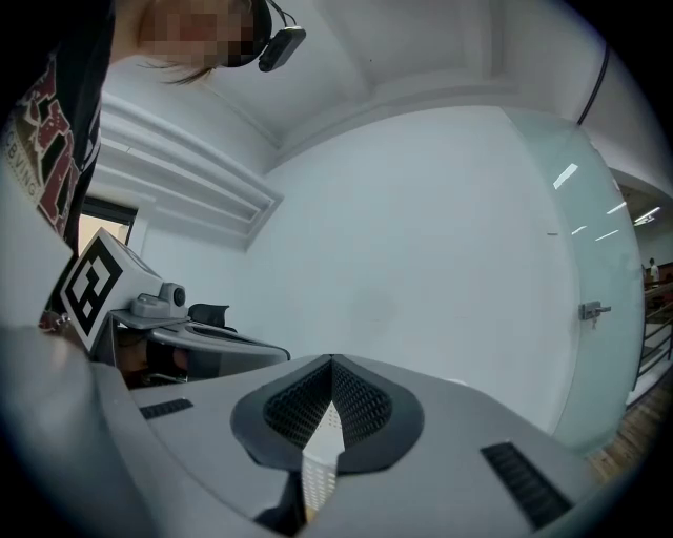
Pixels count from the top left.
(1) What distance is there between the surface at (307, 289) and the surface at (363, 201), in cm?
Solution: about 66.1 centimetres
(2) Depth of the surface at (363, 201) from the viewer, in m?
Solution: about 0.921 metres
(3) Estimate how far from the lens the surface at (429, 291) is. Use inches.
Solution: about 27.2 inches
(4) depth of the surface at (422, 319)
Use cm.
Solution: about 68.8 centimetres
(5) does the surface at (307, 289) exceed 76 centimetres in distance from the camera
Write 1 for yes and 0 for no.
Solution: 1
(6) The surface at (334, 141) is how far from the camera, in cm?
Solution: about 111.7 centimetres
